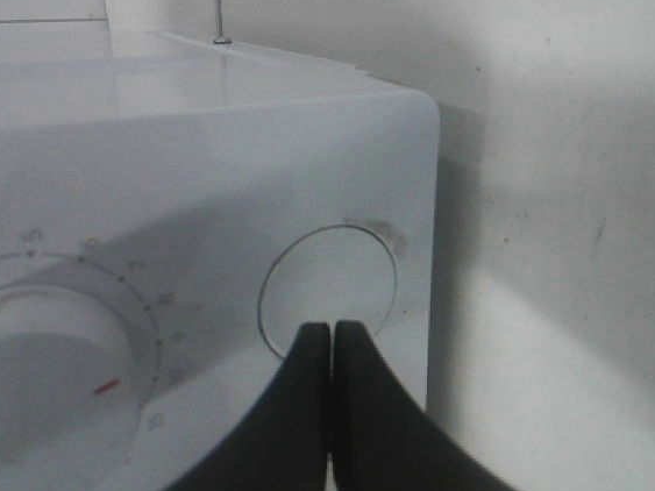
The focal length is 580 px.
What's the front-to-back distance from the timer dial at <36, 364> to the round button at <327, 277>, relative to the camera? Around 1.6 in deeper.
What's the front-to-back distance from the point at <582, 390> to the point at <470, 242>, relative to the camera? Around 1.1 in deeper.
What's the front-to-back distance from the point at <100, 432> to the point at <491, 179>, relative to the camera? Around 1.3 in deeper.
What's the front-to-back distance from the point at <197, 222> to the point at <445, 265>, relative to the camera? Around 1.9 in deeper.
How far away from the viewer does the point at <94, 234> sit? Maybe 4.6 in.
